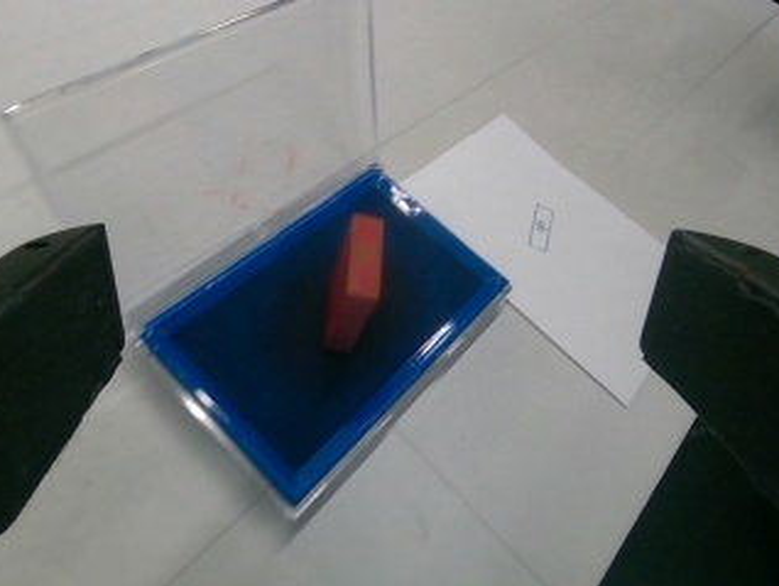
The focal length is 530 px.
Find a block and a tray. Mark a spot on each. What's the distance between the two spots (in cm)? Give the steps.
Block: pixel (356, 283), depth ≈ 16.8 cm
Tray: pixel (194, 356), depth ≈ 19.0 cm
Gap across the image ≈ 6.3 cm
Depth gap = 19.0 - 16.8 = 2.2 cm
Total distance = √(gap across the image² + depth gap²) = √(6.3² + 2.2²) = 6.7 cm
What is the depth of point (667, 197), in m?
0.31
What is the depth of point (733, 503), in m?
0.22
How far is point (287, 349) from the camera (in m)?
0.20
